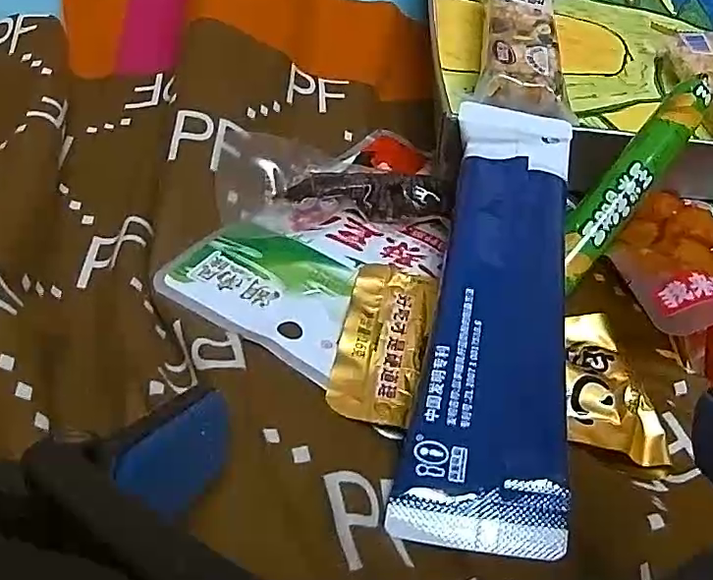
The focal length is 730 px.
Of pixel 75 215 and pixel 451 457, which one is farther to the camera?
pixel 75 215

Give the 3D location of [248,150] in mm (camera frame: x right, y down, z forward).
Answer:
(-41, -51, 268)

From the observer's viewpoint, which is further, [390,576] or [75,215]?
[75,215]

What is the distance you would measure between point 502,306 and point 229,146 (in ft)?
0.402

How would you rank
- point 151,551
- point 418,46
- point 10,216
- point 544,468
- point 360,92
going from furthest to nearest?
point 418,46 > point 360,92 > point 10,216 > point 544,468 > point 151,551

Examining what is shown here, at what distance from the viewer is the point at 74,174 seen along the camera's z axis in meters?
0.267

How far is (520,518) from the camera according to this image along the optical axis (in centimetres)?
17.2

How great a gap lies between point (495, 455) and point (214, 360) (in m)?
0.077

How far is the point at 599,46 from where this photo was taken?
0.390 meters

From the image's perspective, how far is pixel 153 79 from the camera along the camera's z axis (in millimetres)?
320

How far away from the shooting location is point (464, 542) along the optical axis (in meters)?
0.169

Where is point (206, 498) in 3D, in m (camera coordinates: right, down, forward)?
(-0.035, 0.048, 0.162)

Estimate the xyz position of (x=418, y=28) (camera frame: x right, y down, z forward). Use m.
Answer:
(0.033, -0.146, 0.388)

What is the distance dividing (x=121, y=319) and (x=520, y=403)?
117 millimetres

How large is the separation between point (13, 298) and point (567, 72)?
301 millimetres

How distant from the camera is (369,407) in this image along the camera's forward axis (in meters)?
0.200

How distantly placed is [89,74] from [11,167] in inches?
4.25

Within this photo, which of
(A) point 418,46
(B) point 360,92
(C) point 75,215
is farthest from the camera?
(A) point 418,46

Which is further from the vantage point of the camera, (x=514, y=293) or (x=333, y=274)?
(x=333, y=274)

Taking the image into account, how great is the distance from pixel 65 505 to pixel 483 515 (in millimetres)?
117

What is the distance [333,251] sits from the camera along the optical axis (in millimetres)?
244

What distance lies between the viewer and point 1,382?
0.542 ft

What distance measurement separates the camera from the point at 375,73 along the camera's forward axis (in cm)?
35.3
